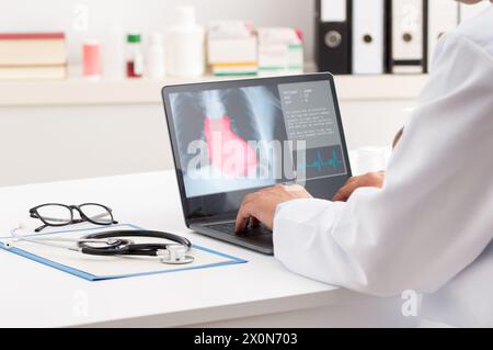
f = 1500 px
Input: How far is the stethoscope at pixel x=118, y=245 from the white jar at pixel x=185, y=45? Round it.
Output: about 1.9 m
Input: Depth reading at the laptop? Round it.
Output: about 2.7 m
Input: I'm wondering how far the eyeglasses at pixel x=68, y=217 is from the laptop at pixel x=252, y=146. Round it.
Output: about 0.4 m
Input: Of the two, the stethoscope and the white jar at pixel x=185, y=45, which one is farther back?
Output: the white jar
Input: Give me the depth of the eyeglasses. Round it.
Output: about 2.7 m
